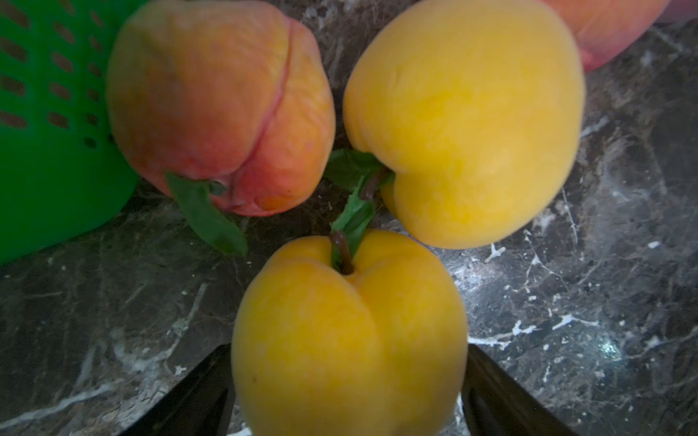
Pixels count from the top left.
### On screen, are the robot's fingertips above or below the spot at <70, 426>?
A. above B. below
A

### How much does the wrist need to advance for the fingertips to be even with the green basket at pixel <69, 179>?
0.01 metres

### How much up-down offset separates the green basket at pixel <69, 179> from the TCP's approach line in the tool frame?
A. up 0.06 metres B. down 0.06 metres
A

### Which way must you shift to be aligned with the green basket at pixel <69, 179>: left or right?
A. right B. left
B

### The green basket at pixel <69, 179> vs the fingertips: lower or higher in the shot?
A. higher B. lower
A

